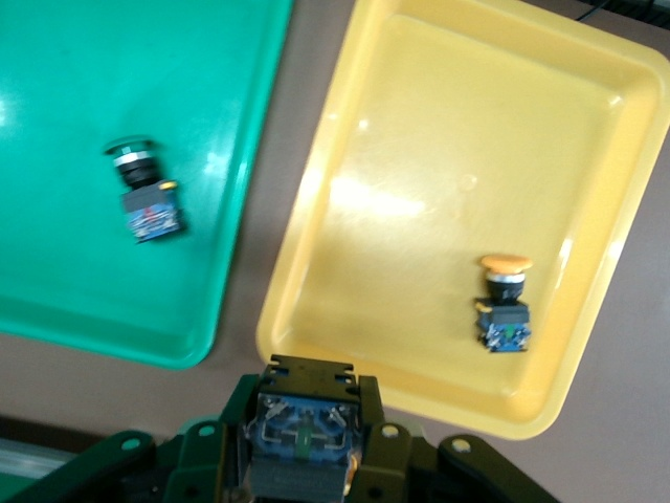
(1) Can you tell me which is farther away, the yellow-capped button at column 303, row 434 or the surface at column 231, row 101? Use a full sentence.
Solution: From the camera's viewpoint, the farther of the yellow-capped button at column 303, row 434 and the surface at column 231, row 101 is the surface at column 231, row 101.
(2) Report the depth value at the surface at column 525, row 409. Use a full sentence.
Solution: From the viewpoint of this photo, the surface at column 525, row 409 is 35.4 cm away.
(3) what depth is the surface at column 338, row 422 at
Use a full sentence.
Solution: Relative to the camera, the surface at column 338, row 422 sits at a depth of 13.0 cm.
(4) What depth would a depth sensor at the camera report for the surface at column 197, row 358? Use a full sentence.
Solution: The surface at column 197, row 358 is at a depth of 32.7 cm.
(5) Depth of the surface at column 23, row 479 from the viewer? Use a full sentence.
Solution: The surface at column 23, row 479 lies at roughly 27.7 cm from the camera.
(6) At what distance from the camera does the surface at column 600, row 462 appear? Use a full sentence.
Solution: From the viewpoint of this photo, the surface at column 600, row 462 is 37.9 cm away.
